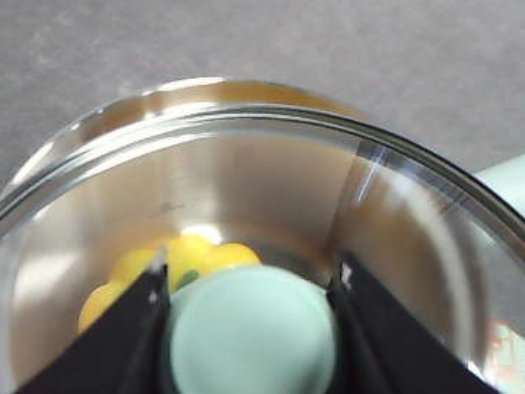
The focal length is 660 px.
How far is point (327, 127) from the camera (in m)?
0.173
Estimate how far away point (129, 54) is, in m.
0.462
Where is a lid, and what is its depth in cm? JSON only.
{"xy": [296, 184], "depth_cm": 17.6}
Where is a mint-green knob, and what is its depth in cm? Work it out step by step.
Pixel: (248, 375)
Endpoints: (160, 373), (338, 362)
Size in pixels = √((338 − 160)² + (373 − 362)²) = 178 px
True size ≈ 2.7 cm
Depth = focal length × true size / size in pixels = 660 × 2.7 / 178 = 10.0 cm
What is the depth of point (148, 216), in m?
0.168
